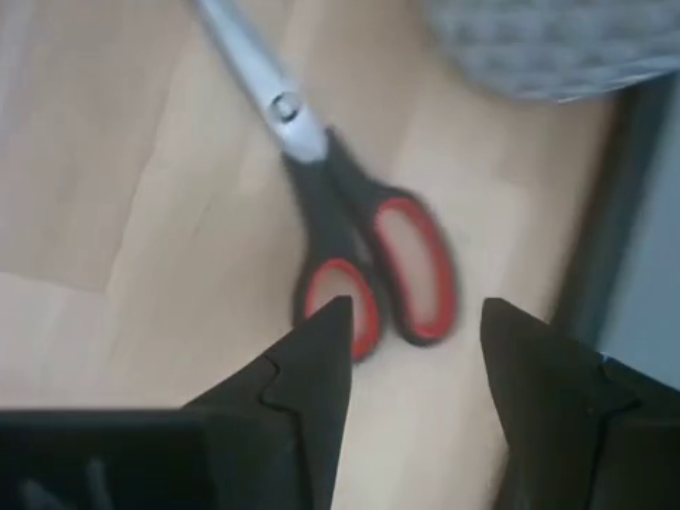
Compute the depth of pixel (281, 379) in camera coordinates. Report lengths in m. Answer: 0.067 metres
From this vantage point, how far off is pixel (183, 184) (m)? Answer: 0.185 metres
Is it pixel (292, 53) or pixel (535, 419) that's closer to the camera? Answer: pixel (535, 419)
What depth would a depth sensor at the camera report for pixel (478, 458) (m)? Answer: 0.222 metres
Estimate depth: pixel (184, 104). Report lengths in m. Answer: 0.183 metres
